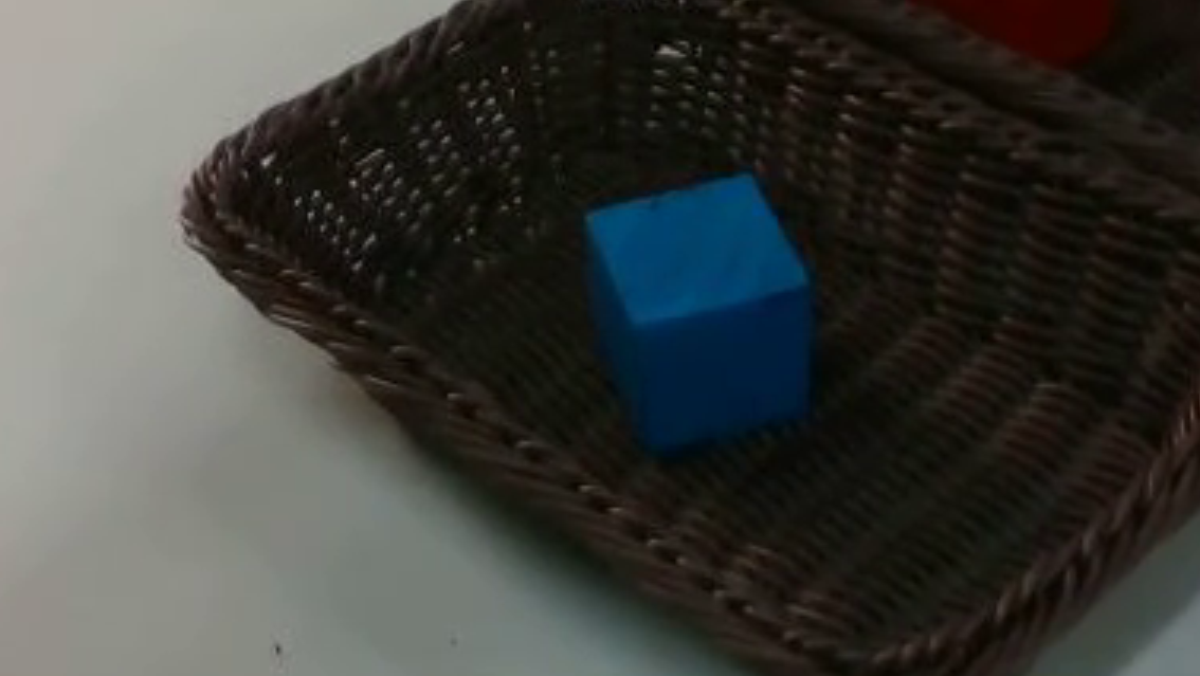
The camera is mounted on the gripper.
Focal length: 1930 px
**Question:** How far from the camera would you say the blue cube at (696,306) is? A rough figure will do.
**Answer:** 51 centimeters.

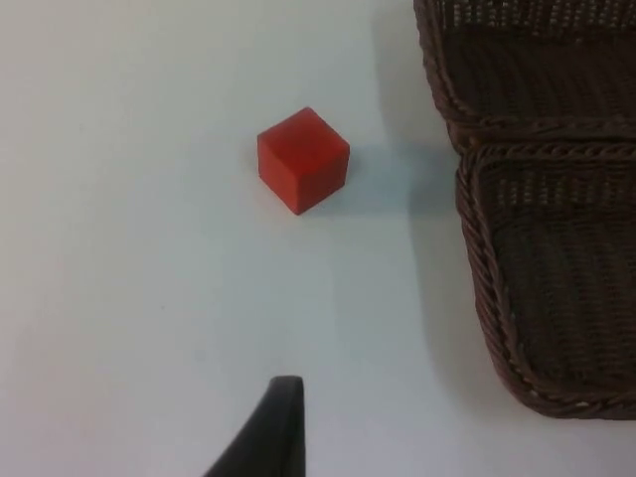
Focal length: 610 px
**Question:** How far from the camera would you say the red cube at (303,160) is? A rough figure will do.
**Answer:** 43 centimeters.

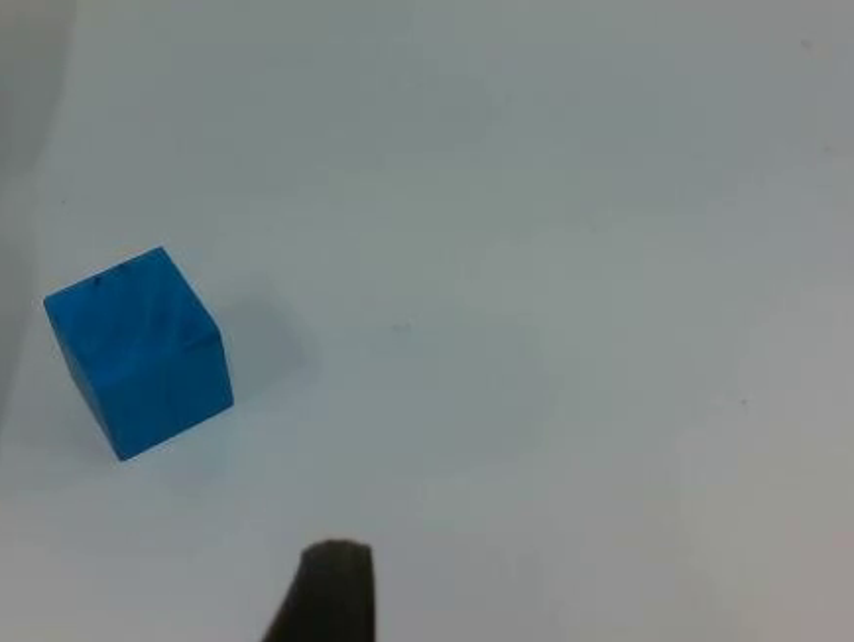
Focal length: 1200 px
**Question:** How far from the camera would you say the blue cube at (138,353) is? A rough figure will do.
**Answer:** 42 centimeters.

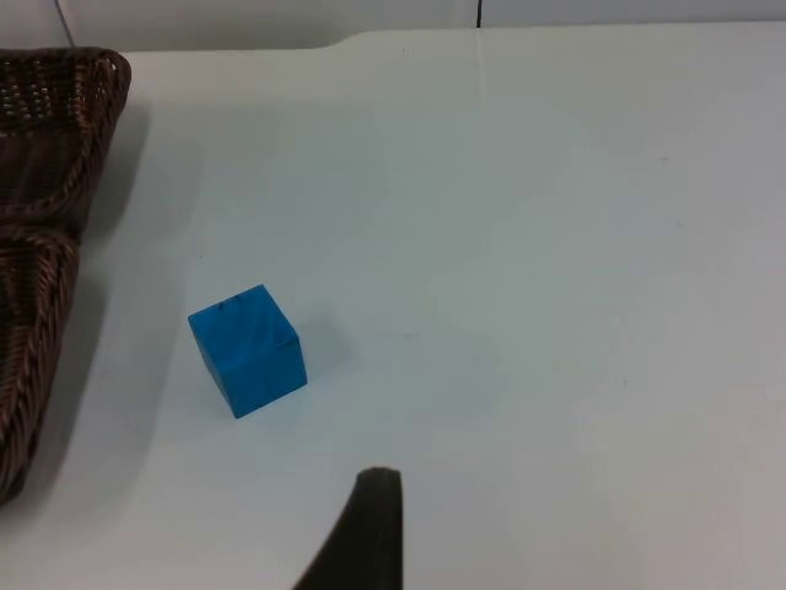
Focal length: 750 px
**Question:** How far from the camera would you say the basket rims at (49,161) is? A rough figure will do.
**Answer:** 58 centimeters.

